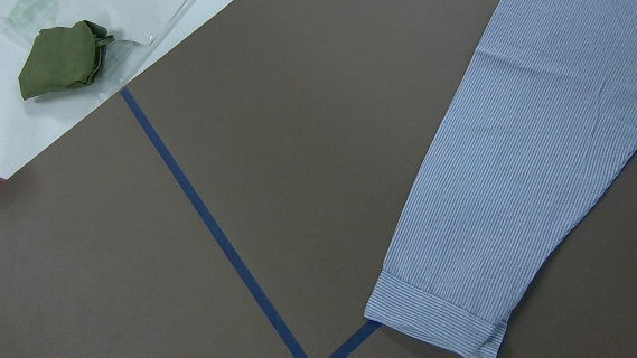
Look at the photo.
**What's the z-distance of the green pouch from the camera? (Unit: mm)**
755

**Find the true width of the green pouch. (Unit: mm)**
123

